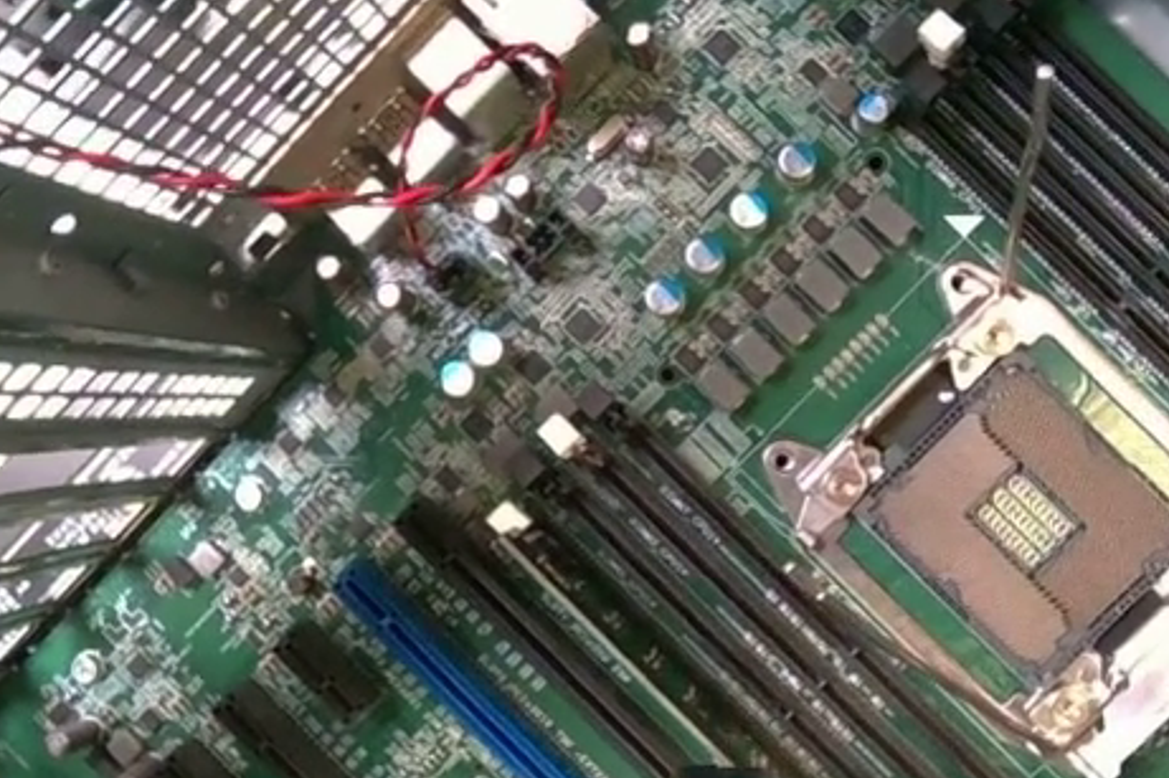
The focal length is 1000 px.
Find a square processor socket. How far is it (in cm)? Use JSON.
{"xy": [1015, 510], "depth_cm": 22.3}
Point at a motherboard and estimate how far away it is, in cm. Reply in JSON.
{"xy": [711, 459], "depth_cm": 22.8}
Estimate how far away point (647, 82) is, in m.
0.23
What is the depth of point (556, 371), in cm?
23.0
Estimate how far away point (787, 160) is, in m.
0.22
